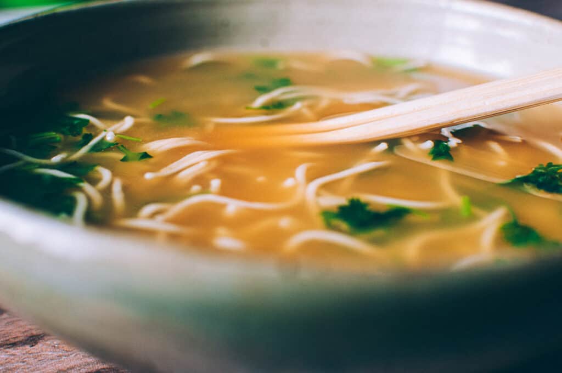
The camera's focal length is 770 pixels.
The distance between the camera and the green garnish @ (361, 217) comes out to 21.2 centimeters.
The distance between the camera and the spot at pixel (478, 283) comes out to 14.5 centimeters.
The distance between the camera and the spot at pixel (60, 45) comes out to 27.6 centimeters.
The distance between the camera and the spot at pixel (288, 248) comes out to 20.3 centimeters.
The distance between the camera and the spot at pixel (411, 203) comes out to 22.1 centimeters.
The segment joining the green garnish @ (361, 217) and the spot at pixel (478, 283) has a length of 7.0 centimeters.
